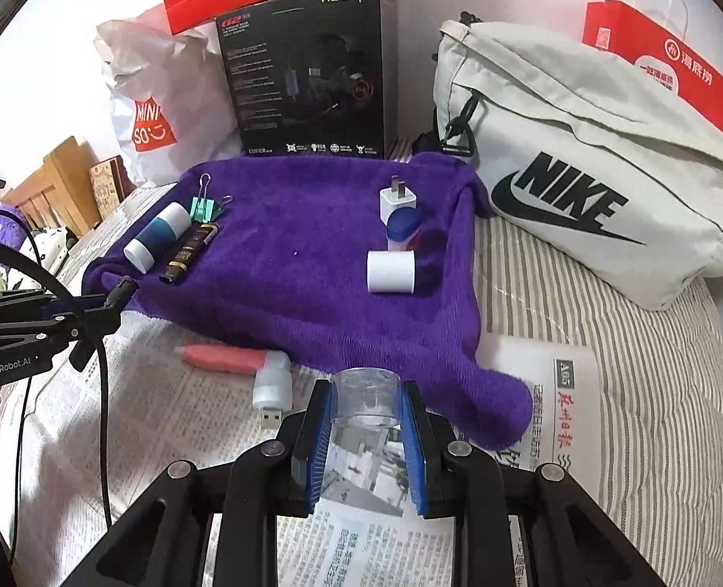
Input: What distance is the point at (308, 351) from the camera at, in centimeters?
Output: 17.1 centimeters
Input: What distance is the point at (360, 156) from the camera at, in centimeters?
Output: 37.2 centimeters
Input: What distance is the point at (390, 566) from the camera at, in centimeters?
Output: 10.6 centimeters
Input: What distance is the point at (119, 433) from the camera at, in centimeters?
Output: 15.4 centimeters
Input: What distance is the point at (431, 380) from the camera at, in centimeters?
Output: 14.9 centimeters
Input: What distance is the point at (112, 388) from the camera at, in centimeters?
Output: 17.9 centimeters
